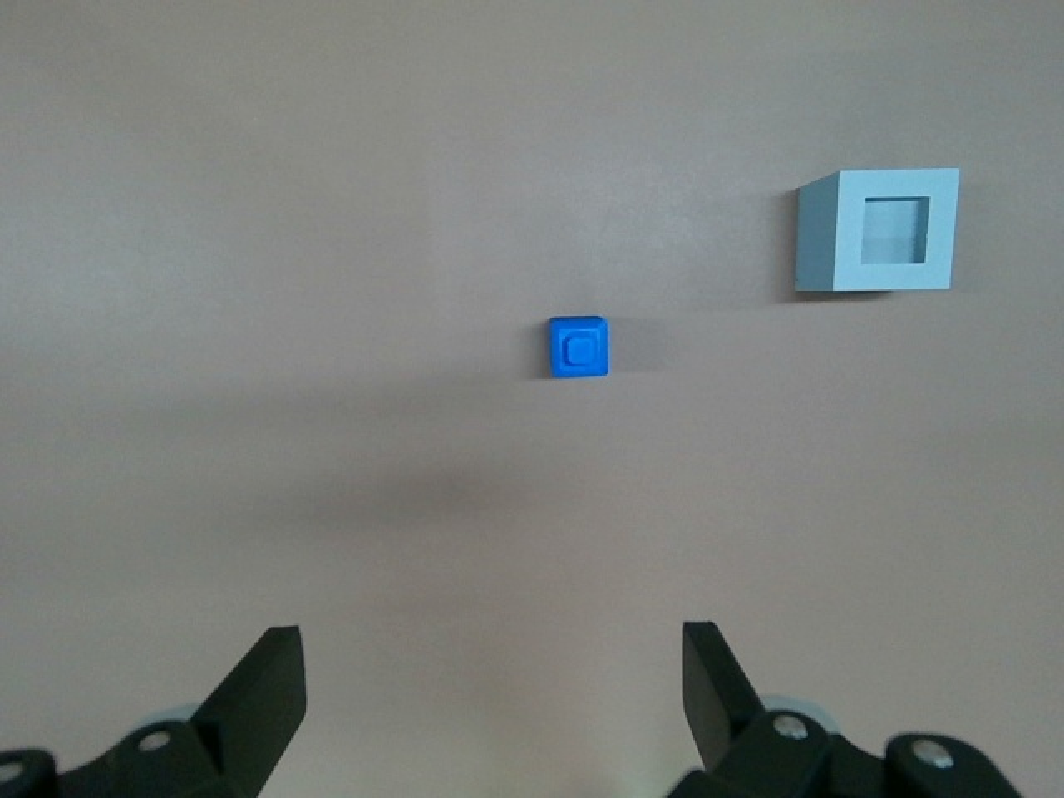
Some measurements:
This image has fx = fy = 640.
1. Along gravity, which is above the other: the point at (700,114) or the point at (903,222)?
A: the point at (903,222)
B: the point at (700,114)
A
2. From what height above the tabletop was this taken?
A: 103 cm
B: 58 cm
B
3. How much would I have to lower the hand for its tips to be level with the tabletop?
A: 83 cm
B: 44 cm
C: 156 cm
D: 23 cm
B
